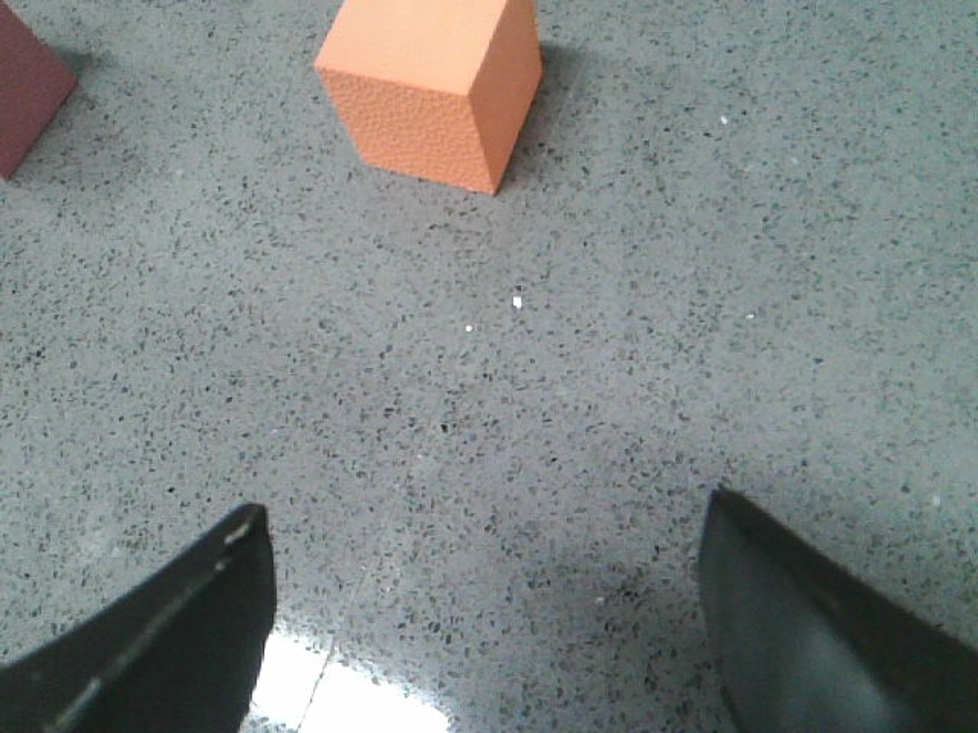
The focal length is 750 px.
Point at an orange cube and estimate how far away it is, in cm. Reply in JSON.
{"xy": [430, 80], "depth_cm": 25.5}
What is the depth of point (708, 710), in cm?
22.6
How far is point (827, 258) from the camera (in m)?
0.273
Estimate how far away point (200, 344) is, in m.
0.299
